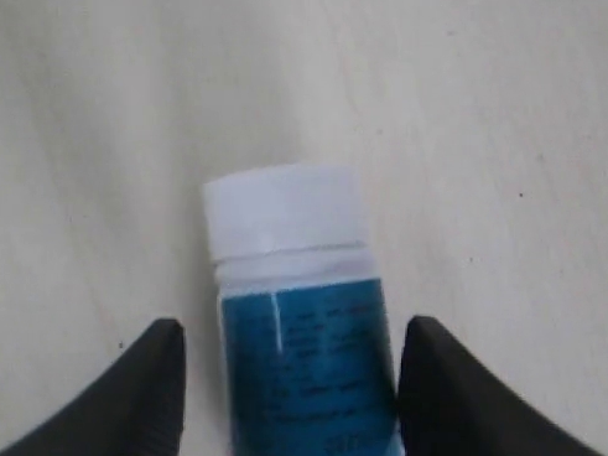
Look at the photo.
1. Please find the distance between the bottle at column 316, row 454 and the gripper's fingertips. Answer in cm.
1.9 centimetres
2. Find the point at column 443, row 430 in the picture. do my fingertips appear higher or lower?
higher
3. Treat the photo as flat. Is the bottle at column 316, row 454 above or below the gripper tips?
below
